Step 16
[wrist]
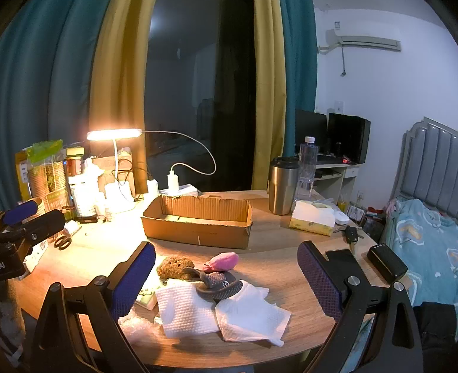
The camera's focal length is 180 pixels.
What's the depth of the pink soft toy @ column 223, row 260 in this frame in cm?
29.0
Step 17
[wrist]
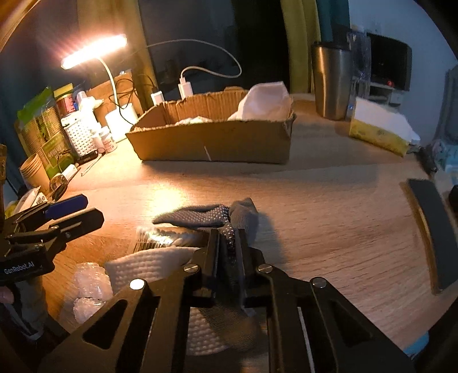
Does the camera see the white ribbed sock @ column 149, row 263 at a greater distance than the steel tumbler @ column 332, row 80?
no
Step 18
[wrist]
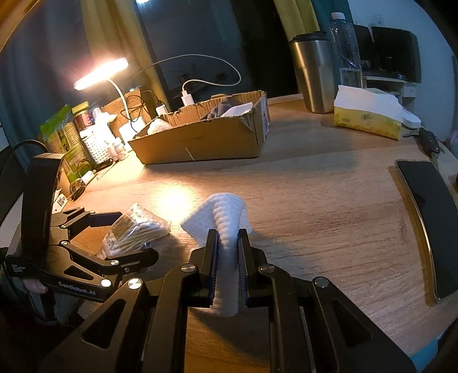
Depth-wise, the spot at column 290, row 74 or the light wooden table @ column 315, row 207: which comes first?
light wooden table @ column 315, row 207
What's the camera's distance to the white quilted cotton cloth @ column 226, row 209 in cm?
12.3
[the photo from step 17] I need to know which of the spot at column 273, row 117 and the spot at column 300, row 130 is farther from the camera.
spot at column 300, row 130
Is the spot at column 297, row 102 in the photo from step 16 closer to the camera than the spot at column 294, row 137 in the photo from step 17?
no
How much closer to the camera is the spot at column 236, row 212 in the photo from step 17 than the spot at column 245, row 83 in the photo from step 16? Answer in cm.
95.8
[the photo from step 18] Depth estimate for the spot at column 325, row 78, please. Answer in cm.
24.5
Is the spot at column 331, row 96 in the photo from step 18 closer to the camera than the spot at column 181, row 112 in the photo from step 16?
yes
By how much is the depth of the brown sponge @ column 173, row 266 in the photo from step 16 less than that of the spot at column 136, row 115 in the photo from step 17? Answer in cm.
13.5
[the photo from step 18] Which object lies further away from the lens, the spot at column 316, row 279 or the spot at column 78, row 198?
spot at column 78, row 198
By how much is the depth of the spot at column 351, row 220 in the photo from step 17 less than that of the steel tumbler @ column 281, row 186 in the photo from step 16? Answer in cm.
35.9
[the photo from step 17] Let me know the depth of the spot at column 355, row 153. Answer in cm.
21.9
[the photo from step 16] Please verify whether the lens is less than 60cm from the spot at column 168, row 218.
yes
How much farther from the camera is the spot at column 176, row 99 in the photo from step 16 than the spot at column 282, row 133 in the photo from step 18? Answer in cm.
63.8
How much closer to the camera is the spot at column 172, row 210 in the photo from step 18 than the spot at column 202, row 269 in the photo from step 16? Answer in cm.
12.5
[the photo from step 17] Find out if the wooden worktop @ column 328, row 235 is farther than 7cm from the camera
yes
